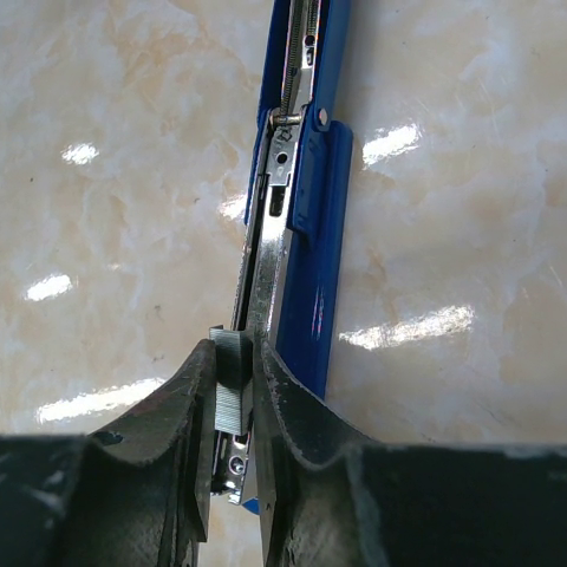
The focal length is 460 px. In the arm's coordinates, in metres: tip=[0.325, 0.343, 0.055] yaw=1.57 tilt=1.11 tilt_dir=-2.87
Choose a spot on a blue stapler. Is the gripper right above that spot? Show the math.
Blue stapler: at (286, 295)
Going straight down, the gripper lands at: (236, 350)
Error right in the image ~ 0.007 m
Error up in the image ~ 0.021 m
Image right, in the arm's axes = (cos(yaw), sin(yaw)) = (cos(1.57), sin(1.57)) = (0.001, 1.000)
Image up, in the arm's axes = (-sin(yaw), cos(yaw)) = (-1.000, 0.001)
Move = error right * image right + error up * image up = 0.007 * (0.001, 1.000) + 0.021 * (-1.000, 0.001) = (-0.021, 0.007) m
New position = tip + move = (0.325, 0.343) + (-0.021, 0.007) = (0.304, 0.350) m
Distance to move = sqrt((-0.021)**2 + 0.007**2) = 0.022 m
Lined up (within 0.02 m)? 0.022 >= 0.02, so no
